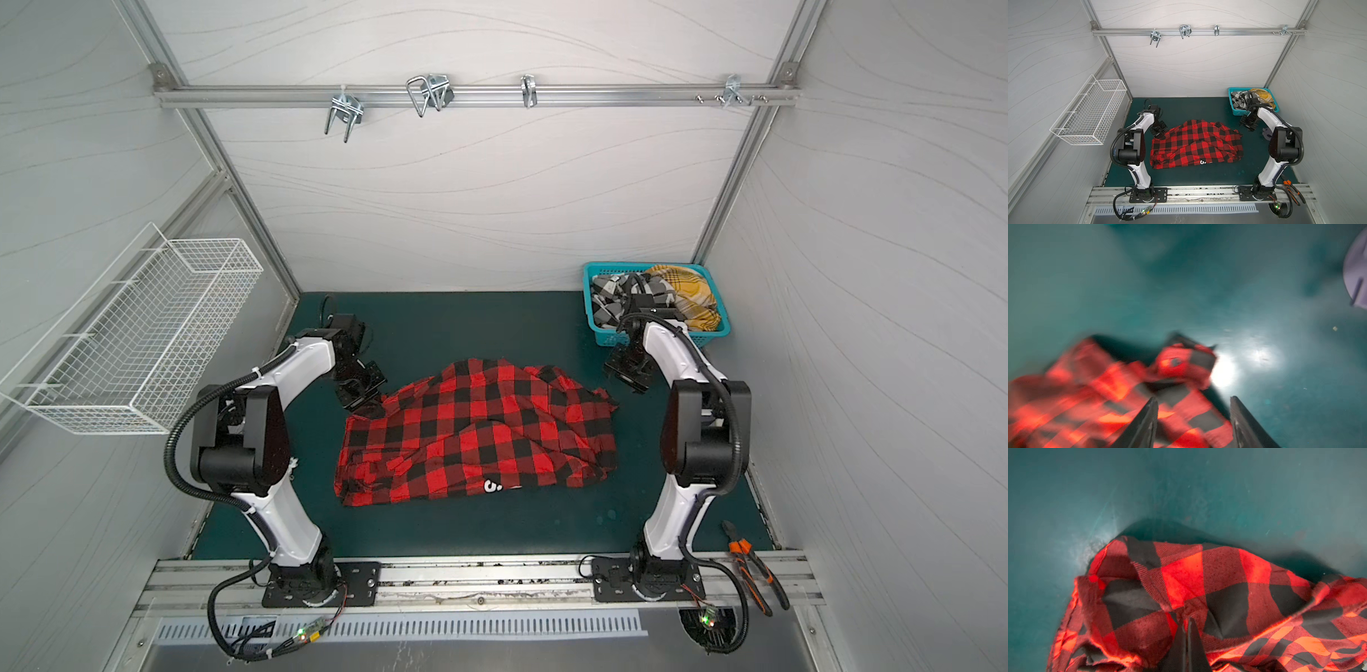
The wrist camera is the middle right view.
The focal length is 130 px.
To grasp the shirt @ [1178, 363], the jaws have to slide left.
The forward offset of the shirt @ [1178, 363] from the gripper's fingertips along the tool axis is 6.7cm.
